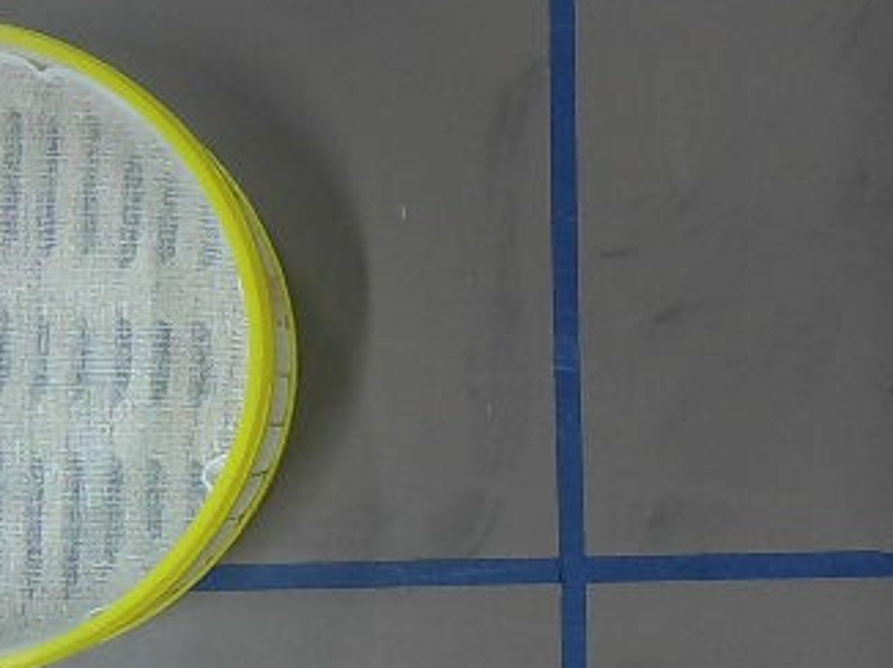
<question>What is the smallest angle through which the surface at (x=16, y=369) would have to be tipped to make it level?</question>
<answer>roughly 2 degrees</answer>
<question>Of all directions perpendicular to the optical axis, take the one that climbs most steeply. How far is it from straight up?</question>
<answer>roughly 86 degrees</answer>
